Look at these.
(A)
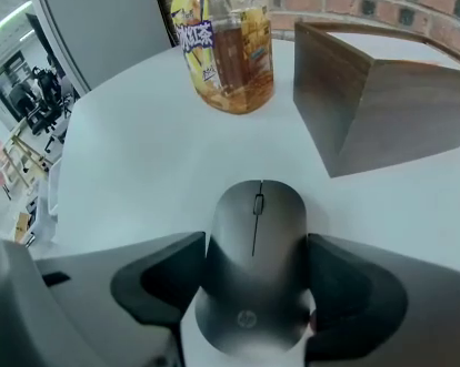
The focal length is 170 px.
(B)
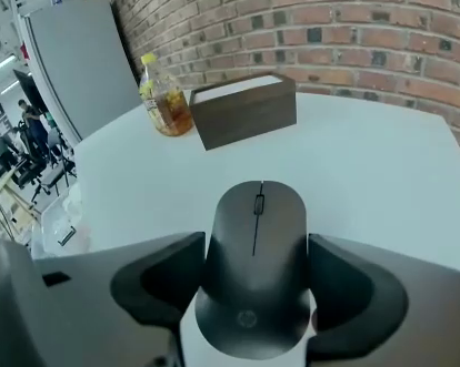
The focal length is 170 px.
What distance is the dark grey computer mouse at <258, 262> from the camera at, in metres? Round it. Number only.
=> 0.08
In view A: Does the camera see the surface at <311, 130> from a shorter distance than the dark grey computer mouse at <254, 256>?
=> no
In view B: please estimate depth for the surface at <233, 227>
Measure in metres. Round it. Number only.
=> 0.09
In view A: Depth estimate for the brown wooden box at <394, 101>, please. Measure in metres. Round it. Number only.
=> 0.06
